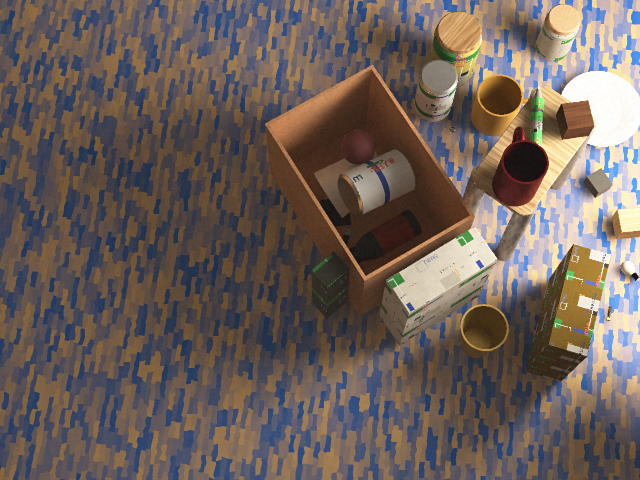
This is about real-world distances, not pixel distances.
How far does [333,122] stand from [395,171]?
0.173m

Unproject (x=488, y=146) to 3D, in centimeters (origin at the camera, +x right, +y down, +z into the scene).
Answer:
(29.9, -16.6, 204.6)

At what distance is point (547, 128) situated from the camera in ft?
5.865

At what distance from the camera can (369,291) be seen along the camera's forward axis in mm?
1826

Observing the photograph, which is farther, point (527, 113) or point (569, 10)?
point (569, 10)

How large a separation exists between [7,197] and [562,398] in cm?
101.1

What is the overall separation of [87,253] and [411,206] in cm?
56.6

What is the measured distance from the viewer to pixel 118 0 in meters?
2.136

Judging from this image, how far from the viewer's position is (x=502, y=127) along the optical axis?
6.615 ft

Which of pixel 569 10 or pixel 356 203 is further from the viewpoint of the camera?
pixel 569 10

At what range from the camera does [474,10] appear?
2129 mm

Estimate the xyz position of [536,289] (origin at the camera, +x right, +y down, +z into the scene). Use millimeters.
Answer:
(369, 84, 1966)

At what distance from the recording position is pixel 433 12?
2127 mm

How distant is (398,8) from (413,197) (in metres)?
0.372

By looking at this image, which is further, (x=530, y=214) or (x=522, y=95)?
(x=522, y=95)

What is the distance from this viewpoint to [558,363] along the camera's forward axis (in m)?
1.810

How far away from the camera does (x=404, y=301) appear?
68.16 inches
